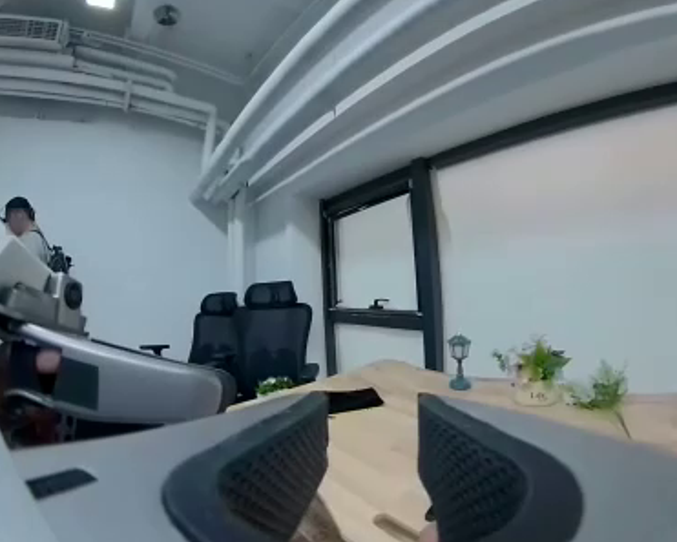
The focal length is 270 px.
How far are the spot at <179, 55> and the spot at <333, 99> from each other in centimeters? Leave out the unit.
200

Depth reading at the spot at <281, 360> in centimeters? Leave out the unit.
166

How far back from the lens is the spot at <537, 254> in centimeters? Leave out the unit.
101

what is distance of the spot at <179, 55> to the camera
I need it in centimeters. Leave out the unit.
194

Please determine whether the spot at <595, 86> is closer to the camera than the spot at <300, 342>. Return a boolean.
true

